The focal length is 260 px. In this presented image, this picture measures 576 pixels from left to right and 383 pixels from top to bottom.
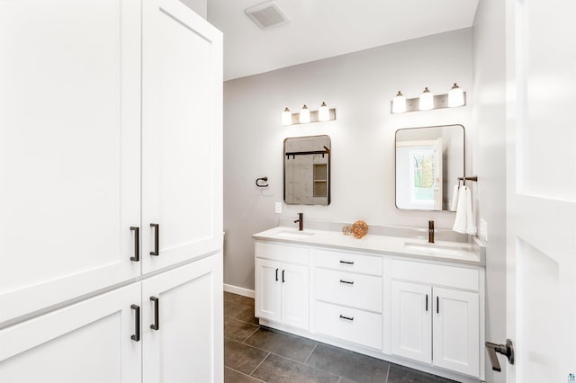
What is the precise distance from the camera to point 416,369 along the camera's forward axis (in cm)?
205

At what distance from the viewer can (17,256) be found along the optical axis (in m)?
0.67

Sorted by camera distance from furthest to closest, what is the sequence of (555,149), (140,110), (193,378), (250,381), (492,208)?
(250,381)
(492,208)
(193,378)
(140,110)
(555,149)

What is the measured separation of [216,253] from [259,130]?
7.15 feet

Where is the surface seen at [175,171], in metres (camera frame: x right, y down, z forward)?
(-0.49, -0.09, 1.13)

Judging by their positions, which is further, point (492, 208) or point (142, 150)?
point (492, 208)

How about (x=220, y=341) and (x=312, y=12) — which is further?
(x=312, y=12)

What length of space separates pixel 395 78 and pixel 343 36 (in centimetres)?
64

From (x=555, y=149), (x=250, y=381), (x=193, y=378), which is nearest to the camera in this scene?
(x=555, y=149)

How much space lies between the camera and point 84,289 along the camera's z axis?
81 cm

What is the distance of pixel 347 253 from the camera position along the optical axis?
223 cm

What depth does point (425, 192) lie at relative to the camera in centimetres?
243

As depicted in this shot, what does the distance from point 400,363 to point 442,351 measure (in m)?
0.36

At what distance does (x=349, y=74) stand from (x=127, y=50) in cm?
232

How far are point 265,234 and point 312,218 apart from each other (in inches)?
22.6

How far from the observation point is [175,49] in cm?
112

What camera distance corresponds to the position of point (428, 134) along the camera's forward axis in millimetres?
2422

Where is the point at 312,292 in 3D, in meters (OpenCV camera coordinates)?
(0.22, 0.92, 2.37)

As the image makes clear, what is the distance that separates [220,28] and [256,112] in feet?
3.54

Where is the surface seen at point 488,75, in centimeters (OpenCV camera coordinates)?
(126, -73, 165)

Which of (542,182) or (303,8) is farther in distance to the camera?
(303,8)

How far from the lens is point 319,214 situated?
2.95 m

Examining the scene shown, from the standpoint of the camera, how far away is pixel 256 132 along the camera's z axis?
3297mm
